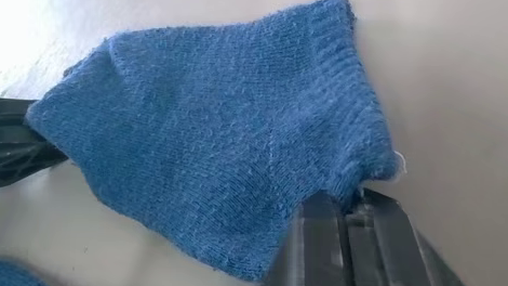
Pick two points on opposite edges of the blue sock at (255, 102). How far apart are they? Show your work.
True size: about 9.2 cm
Opposite edges: (116, 210), (353, 27)
Size in the image = sqrt((353 - 116)^2 + (210 - 27)^2) = 299 px
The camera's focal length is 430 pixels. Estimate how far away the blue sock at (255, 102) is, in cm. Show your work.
Distance = focal length * true size / size in the image = 430 * 9.2 / 299 = 13.2 cm
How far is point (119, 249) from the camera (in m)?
0.157
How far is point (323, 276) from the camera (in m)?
0.064
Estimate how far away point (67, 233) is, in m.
0.174
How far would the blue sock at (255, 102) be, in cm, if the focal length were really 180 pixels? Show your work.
Distance = focal length * true size / size in the image = 180 * 9.2 / 299 = 5.5 cm
